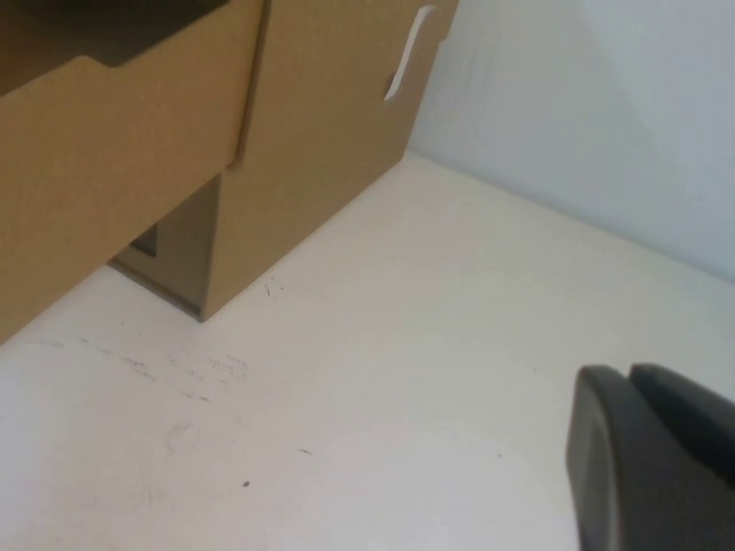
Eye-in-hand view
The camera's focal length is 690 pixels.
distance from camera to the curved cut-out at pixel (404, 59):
60.6 centimeters
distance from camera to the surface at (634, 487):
6.9 centimeters
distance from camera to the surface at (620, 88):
67.3 centimeters
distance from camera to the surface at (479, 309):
61.9 centimeters
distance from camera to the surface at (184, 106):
35.9 centimeters
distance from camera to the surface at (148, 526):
40.3 centimeters
